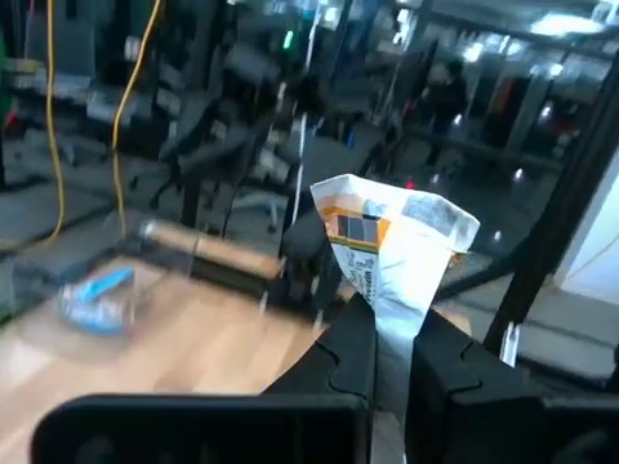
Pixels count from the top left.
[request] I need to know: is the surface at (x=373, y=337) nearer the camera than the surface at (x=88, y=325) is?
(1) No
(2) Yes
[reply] (2) Yes
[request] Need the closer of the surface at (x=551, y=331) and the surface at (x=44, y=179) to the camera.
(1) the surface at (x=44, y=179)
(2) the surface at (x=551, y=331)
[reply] (2) the surface at (x=551, y=331)
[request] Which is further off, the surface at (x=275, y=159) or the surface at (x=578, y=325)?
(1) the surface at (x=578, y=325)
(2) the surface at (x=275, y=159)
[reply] (1) the surface at (x=578, y=325)
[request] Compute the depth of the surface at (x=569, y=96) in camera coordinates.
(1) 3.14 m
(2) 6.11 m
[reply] (1) 3.14 m
